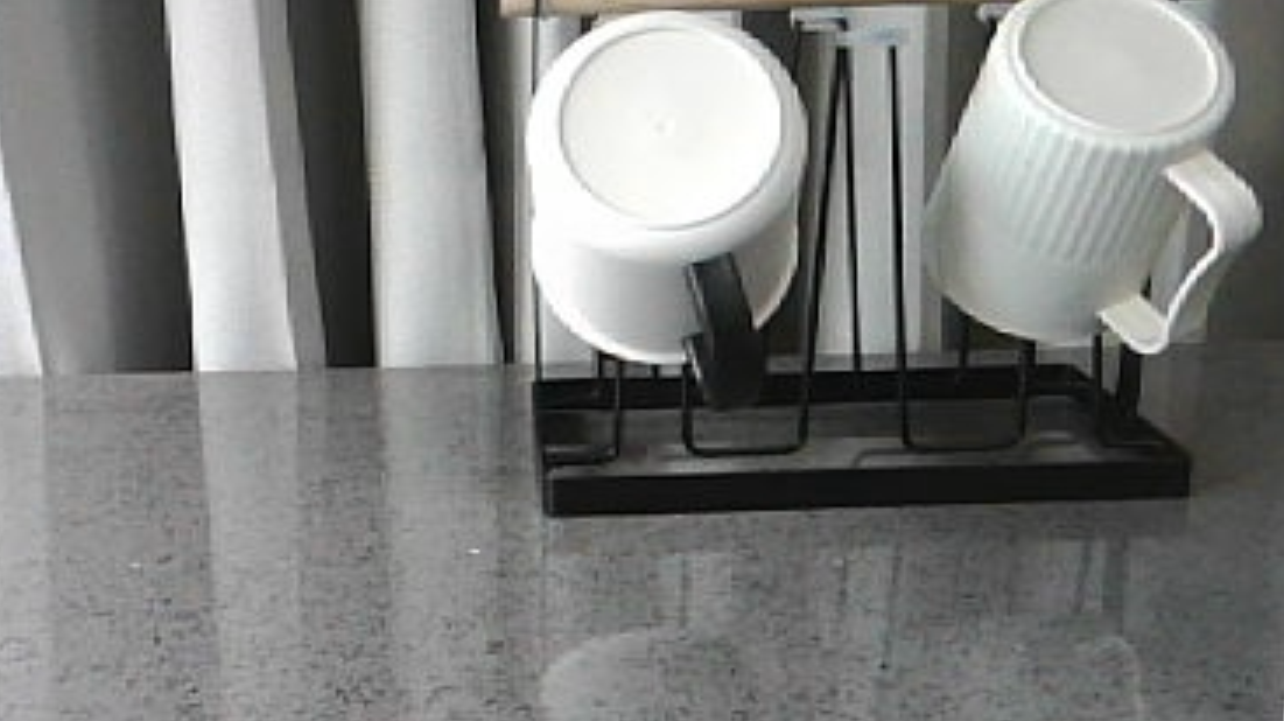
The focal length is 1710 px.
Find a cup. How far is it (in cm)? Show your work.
Pixel: (1100, 99)
Opposite edges: (1045, 340), (1175, 8)
Size in pixels = sqrt((1175 - 1045)^2 + (340 - 8)^2) = 357 px
Actual size ≈ 11.7 cm
Distance = focal length * actual size / size in pixels = 1710 * 11.7 / 357 = 56.0 cm
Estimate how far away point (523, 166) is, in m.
0.77
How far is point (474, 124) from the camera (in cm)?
76.3
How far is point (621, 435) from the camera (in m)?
0.64
